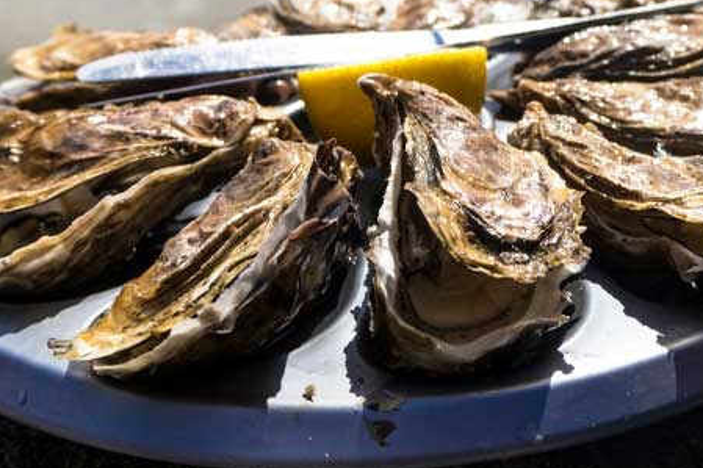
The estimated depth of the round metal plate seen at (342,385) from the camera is 0.236 meters.
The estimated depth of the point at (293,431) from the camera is 0.229 meters.
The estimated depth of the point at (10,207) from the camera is 0.274 meters.
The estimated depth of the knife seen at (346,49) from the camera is 0.326 meters.
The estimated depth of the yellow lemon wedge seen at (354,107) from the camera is 0.306 meters.
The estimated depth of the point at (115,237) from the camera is 0.271 meters.
